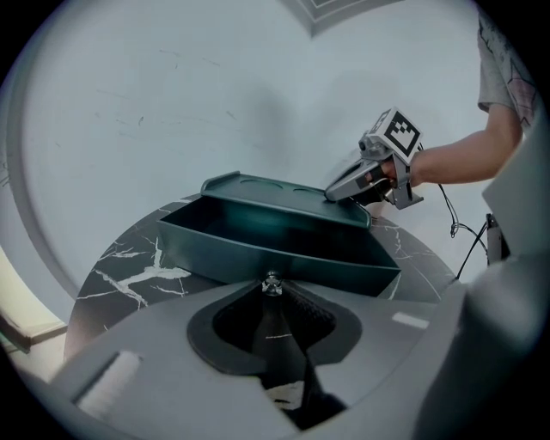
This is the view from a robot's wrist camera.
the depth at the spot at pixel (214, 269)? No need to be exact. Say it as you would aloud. twelve centimetres
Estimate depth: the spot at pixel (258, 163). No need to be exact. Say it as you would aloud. forty-nine centimetres
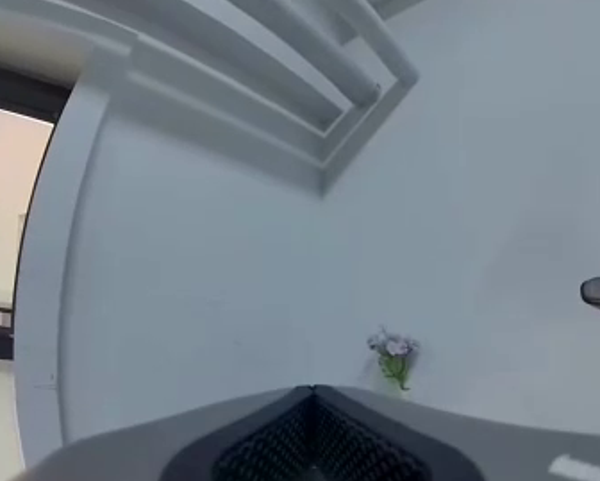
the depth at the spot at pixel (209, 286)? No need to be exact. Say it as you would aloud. eighty-two centimetres
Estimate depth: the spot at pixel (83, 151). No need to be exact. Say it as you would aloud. fifty-seven centimetres
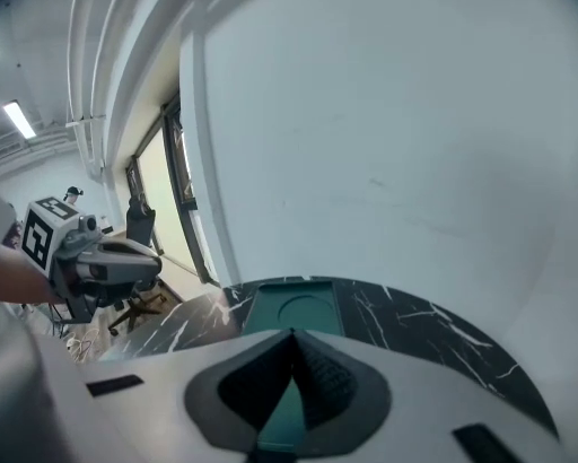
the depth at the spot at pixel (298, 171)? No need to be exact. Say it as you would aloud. forty centimetres
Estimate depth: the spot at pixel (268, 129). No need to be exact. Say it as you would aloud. forty-one centimetres
